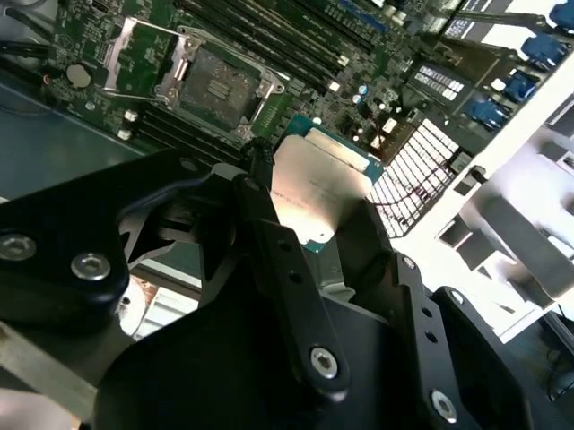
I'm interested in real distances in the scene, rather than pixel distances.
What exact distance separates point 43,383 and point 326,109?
1.015 ft

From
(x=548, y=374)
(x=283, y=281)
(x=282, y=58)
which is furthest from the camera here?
(x=548, y=374)

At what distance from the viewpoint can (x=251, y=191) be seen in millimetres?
110

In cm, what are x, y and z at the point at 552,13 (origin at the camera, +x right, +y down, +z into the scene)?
(14.8, -11.0, 19.5)

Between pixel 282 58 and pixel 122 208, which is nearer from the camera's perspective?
pixel 122 208

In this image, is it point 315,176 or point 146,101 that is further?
point 146,101

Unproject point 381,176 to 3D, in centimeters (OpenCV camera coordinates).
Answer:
(8.7, -3.2, 32.5)

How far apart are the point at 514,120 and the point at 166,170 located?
180 mm

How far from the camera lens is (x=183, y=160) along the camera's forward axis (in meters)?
0.110

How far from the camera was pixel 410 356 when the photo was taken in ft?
0.257

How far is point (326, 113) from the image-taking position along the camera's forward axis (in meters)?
0.334

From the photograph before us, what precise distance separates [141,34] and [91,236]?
289mm

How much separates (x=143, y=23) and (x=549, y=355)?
2323 millimetres

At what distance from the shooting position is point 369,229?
0.142m

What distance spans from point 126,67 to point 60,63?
0.059 metres

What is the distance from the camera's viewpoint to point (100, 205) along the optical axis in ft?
0.261

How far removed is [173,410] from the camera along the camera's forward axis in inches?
2.14

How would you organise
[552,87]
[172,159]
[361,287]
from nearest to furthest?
[172,159] < [361,287] < [552,87]

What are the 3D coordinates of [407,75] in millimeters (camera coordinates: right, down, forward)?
(109, -123, 317)

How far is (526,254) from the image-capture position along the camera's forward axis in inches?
13.12

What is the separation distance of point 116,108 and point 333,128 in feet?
0.677

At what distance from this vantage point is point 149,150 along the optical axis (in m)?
0.351

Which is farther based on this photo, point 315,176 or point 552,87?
point 552,87
